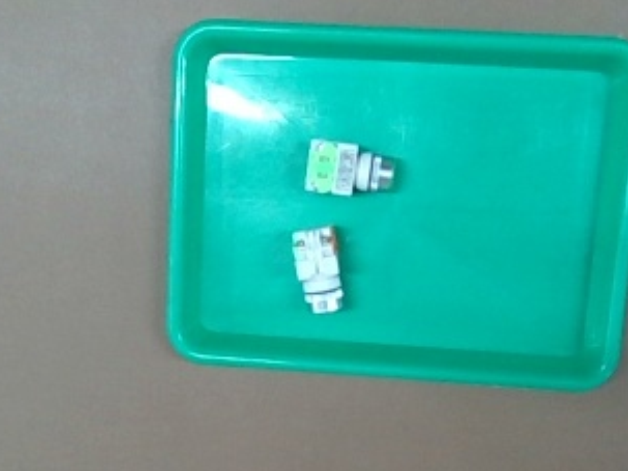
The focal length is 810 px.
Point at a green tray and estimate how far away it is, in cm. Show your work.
Position in the image: (510, 202)
Edge pixels: (391, 376), (415, 31)
Apparent span = sqrt((415 - 391)**2 + (376 - 31)**2) = 346 px
Real span ~ 25.1 cm
Depth = focal length * real span / apparent span = 810 * 25.1 / 346 = 58.8 cm
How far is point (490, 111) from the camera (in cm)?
59.0
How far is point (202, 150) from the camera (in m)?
0.607
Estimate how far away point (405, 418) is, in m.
0.636
